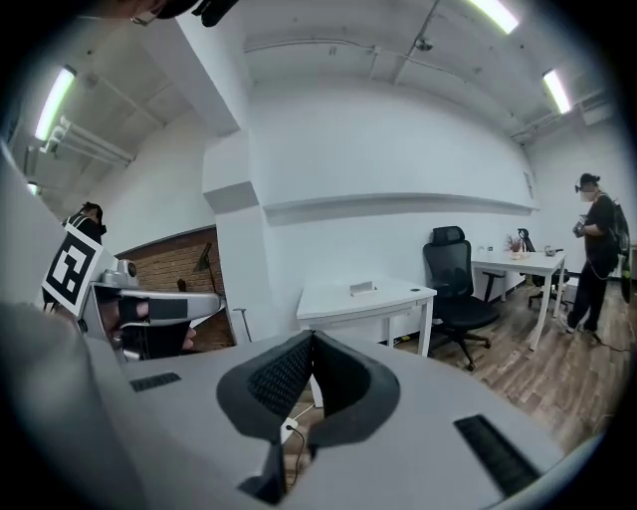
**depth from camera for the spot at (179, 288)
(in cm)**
roughly 115.1cm

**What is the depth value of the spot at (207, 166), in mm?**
roughly 899mm

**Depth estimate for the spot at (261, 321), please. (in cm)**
roughly 109.6cm

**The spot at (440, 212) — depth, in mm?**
roughly 1293mm

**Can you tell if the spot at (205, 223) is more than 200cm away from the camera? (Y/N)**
N

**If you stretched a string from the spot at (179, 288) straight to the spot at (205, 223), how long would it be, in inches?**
roughly 28.0in

